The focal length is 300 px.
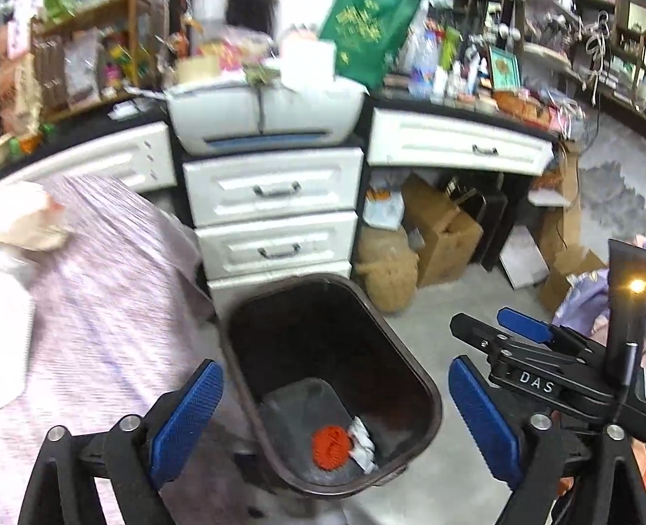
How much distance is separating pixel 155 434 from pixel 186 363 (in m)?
0.119

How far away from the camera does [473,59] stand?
2.761 feet

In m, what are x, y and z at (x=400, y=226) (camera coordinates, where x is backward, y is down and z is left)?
(-1.091, -0.134, -0.285)

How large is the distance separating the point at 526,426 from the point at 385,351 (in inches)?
13.31

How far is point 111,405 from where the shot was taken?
128 mm

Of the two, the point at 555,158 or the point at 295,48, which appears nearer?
the point at 295,48

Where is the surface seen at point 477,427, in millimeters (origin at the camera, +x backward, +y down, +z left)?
(-79, 54, -50)

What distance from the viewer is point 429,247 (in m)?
1.081

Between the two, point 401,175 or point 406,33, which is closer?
point 406,33

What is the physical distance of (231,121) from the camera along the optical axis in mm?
544

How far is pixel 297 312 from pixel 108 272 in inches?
12.62

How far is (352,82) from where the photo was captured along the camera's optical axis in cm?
61.6

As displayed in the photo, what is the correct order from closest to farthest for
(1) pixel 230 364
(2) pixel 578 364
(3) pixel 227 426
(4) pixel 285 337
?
(2) pixel 578 364, (3) pixel 227 426, (1) pixel 230 364, (4) pixel 285 337

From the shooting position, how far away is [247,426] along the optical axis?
0.285 metres

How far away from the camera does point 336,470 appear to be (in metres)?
0.475

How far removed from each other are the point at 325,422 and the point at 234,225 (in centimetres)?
51.0

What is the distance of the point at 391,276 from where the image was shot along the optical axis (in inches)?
38.72

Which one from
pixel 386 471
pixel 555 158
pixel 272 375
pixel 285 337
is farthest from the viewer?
pixel 555 158

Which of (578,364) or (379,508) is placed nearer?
(578,364)

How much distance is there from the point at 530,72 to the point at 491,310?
3.639ft

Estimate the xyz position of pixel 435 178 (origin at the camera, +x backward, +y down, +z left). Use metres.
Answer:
(-1.292, -0.395, -0.513)

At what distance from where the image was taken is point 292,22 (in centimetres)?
75.4

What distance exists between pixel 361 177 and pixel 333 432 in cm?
60.6
